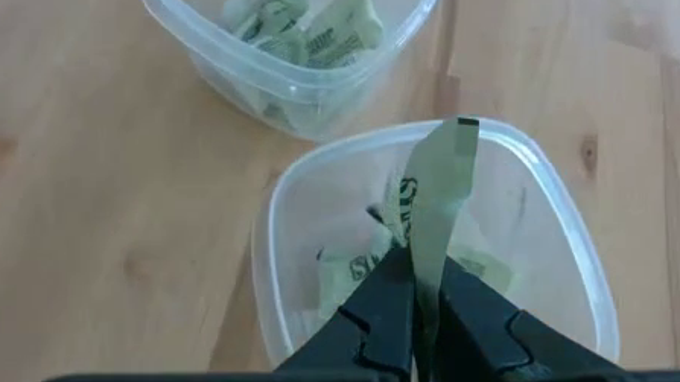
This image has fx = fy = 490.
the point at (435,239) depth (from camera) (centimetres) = 9.2
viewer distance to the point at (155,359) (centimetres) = 16.1
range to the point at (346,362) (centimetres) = 6.0
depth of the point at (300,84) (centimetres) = 14.0
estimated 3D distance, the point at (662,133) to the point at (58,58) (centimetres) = 25.6
